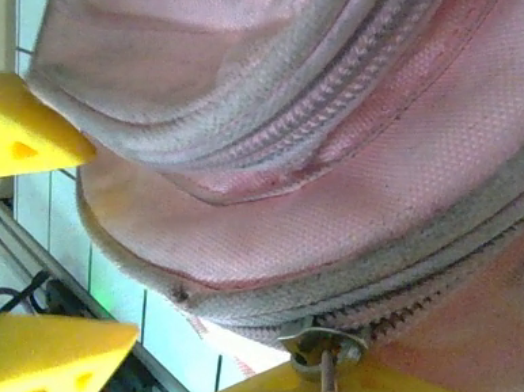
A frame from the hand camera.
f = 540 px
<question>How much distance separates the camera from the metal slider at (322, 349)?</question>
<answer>3.4 in</answer>
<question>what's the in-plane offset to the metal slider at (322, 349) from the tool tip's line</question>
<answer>Left by 0.0 in, up by 0.4 in</answer>
